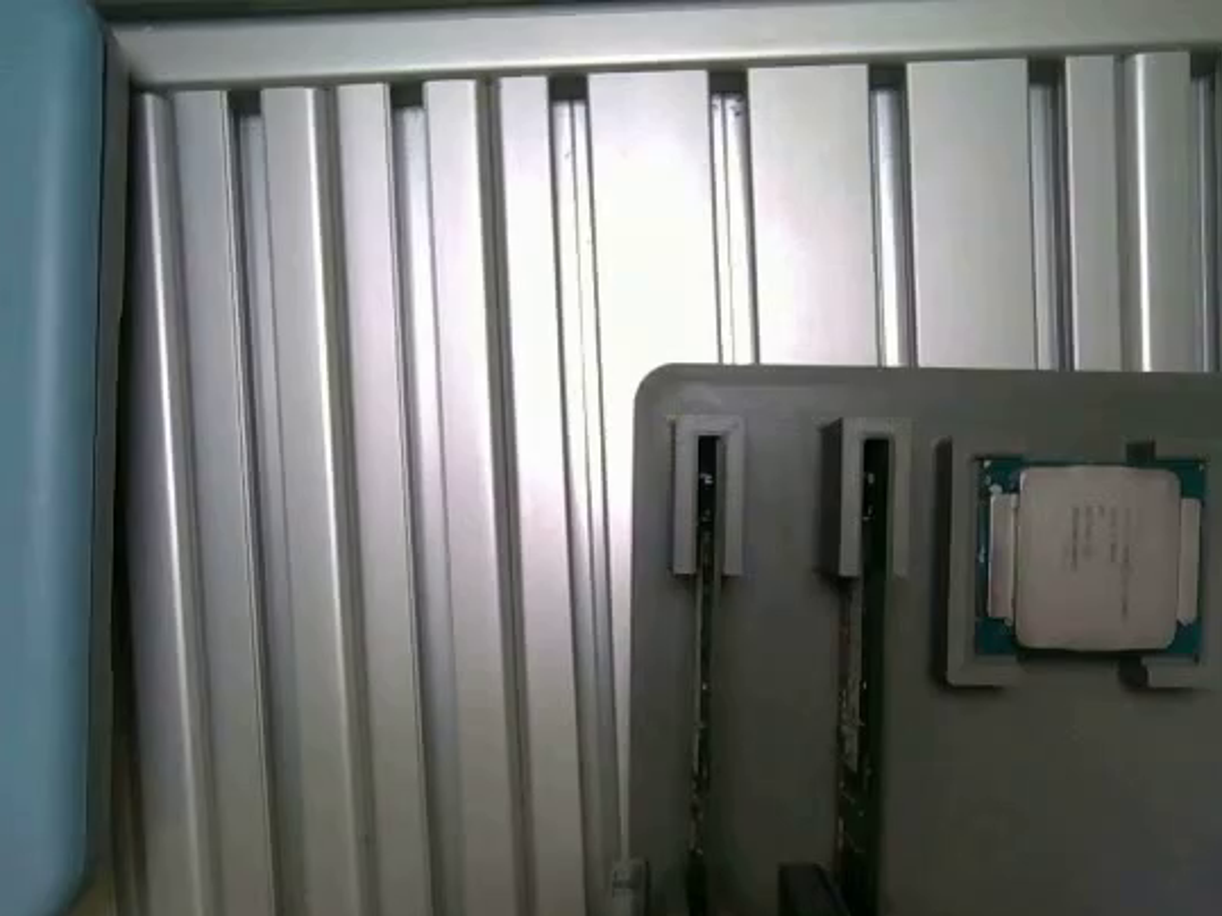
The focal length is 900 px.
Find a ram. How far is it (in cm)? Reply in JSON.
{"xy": [701, 683], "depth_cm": 20.9}
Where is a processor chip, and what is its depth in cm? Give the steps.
Location: (1096, 558)
Endpoints: (1097, 465), (1097, 651)
Size in the image = 651 − 465 = 186 px
Real size ≈ 4.2 cm
Depth = focal length × real size / size in the image = 900 × 4.2 / 186 = 20.3 cm
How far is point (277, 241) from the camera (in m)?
0.221
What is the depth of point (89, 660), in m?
0.194
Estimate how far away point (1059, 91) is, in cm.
22.2
